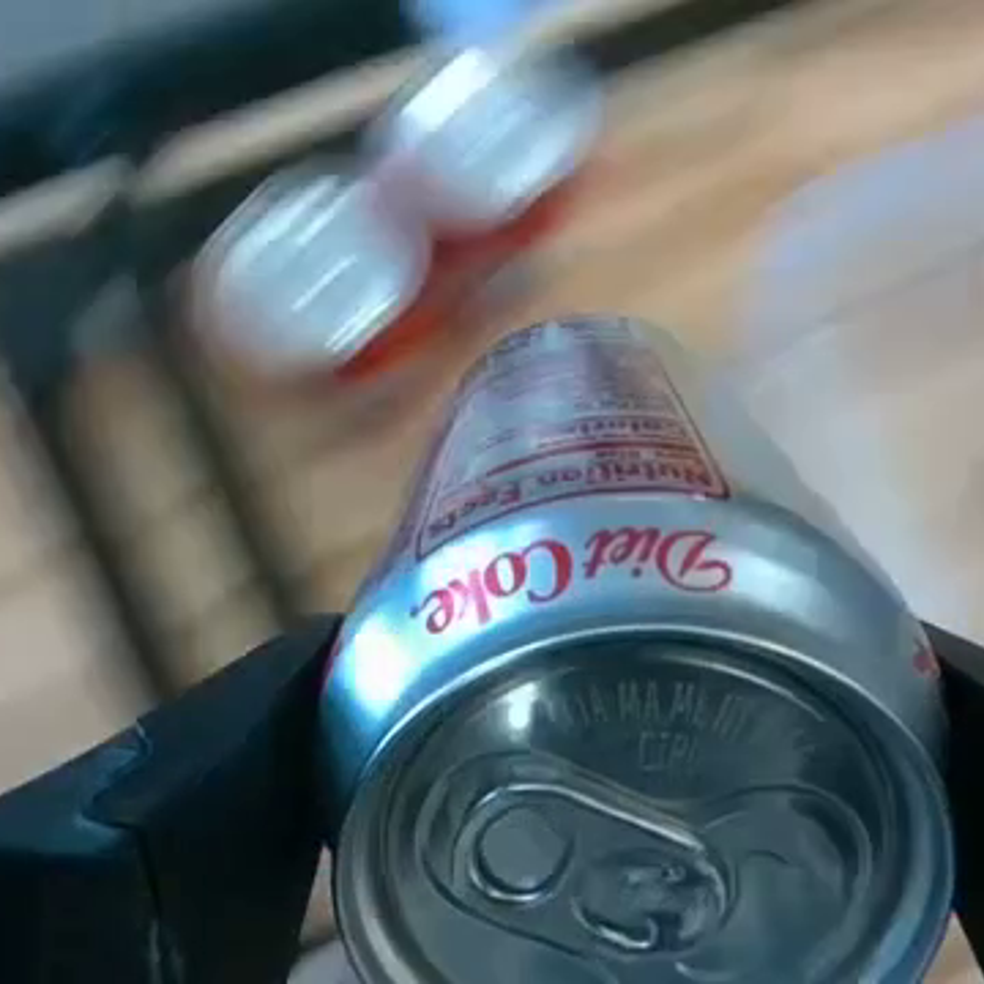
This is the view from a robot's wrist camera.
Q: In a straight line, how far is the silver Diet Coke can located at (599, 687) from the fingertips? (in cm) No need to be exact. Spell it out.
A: four centimetres
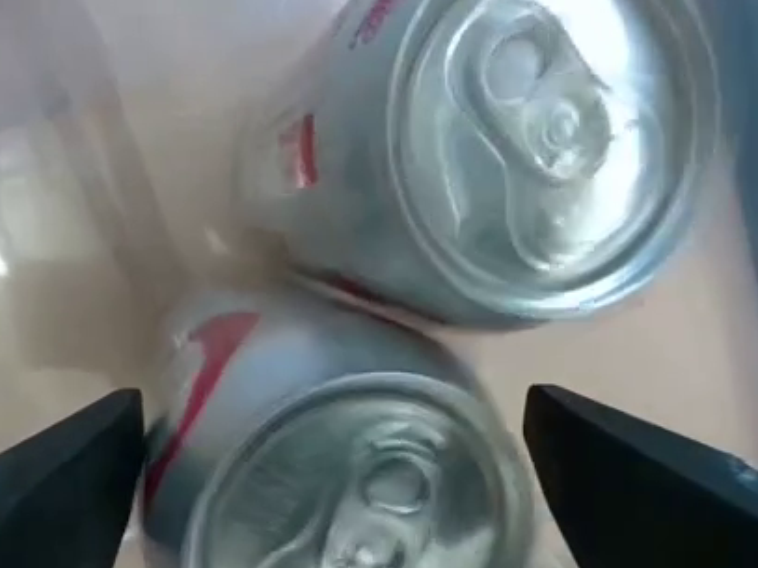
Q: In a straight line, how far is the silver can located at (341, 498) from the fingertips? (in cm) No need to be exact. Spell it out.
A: two centimetres
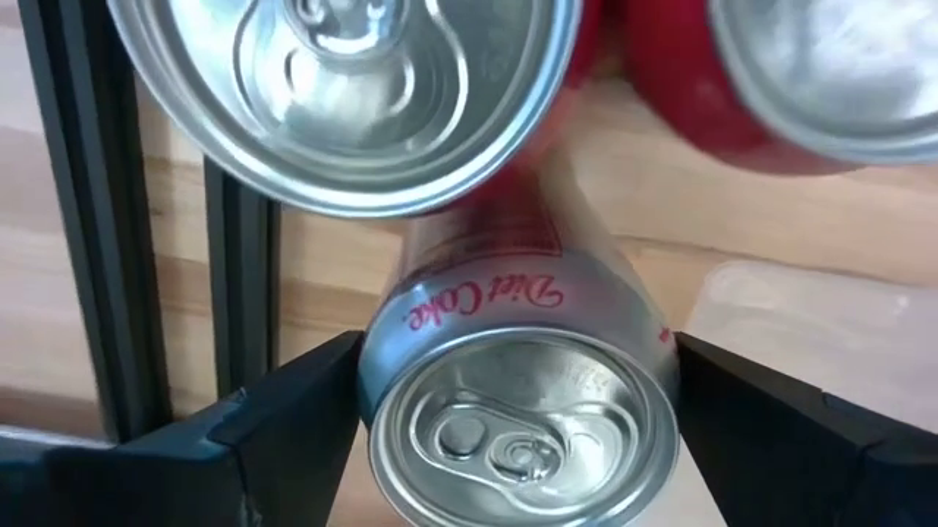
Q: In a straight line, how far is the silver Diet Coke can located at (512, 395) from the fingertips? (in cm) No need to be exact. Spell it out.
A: three centimetres
